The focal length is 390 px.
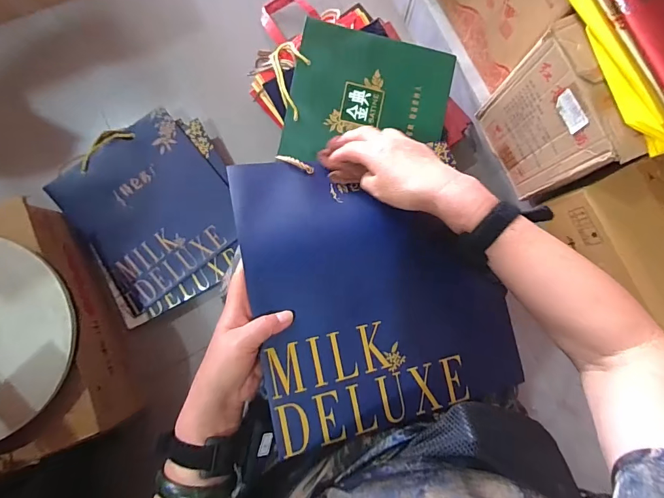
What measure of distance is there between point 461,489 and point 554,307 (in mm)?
165

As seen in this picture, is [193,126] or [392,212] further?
[193,126]

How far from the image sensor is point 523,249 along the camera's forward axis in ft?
1.07

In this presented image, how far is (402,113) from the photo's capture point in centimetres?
80.6

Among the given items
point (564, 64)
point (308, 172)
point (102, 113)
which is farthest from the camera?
point (102, 113)

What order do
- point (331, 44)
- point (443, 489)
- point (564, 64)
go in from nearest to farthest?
1. point (443, 489)
2. point (564, 64)
3. point (331, 44)

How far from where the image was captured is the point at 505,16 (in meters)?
0.67

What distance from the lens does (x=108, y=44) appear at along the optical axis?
89.1 cm

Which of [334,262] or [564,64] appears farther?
[564,64]

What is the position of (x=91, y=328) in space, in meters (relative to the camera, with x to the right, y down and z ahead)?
(-0.438, 0.146, 0.750)

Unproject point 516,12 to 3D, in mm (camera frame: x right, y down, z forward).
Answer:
(318, -405, 639)

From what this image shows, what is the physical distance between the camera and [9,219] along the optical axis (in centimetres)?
69.0

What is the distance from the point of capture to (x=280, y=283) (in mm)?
410

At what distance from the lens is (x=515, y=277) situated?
1.108 ft

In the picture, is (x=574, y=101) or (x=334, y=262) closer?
(x=334, y=262)

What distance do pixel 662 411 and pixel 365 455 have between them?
0.26m

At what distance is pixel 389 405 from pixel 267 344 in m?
0.15

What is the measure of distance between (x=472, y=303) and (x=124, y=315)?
0.71 m

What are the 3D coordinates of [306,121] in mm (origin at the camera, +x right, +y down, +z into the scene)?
(-50, -259, 795)

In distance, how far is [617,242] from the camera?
1.955 ft

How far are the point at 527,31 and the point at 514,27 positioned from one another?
0.03 meters

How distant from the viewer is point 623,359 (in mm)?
284

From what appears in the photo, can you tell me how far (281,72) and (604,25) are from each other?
565mm
